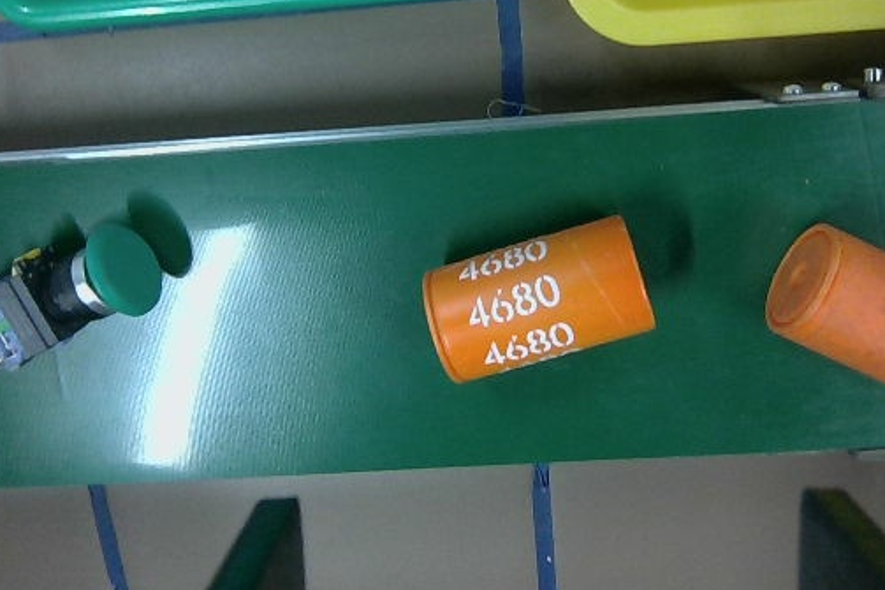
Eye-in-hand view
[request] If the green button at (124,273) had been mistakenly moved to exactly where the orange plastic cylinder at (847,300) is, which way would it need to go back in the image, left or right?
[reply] left
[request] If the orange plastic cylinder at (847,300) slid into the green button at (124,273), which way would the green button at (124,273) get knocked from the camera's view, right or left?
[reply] left
